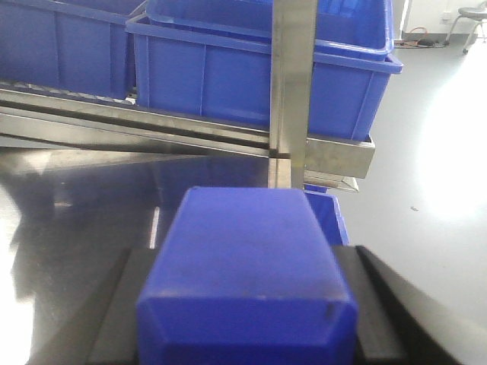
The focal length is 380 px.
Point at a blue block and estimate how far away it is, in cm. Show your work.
Location: (246, 288)
Opposite edges: (149, 276), (342, 276)
Span in pixels = 342 − 149 = 193 px
Actual span ≈ 3.9 cm
Distance from the camera = focal length × actual span / span in pixels = 380 × 3.9 / 193 = 7.7 cm
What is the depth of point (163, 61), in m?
0.69
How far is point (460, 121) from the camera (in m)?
2.79
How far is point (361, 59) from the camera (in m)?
0.64
